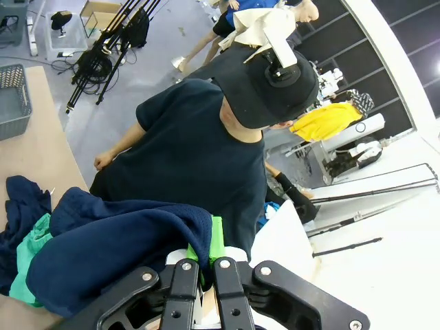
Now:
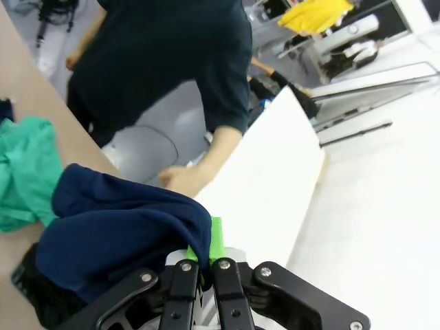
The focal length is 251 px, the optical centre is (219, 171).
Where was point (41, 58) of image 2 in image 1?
[68, 125]
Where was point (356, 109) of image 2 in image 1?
[352, 218]
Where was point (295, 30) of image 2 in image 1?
[304, 138]
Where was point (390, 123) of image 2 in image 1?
[381, 238]
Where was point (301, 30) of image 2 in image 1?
[310, 138]
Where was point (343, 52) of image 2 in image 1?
[348, 151]
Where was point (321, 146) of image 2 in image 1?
[314, 255]
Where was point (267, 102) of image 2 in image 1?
[269, 206]
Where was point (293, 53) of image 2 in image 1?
[300, 151]
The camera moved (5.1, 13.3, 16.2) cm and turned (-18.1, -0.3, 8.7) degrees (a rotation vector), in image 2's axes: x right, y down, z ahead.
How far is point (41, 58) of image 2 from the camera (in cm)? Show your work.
Match in image 1: (68, 125)
Lens distortion: too large to triangulate
Depth ≈ 131.7 cm
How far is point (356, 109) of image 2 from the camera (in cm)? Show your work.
Match in image 1: (352, 218)
Lens distortion: too large to triangulate
Depth ≈ 200.9 cm
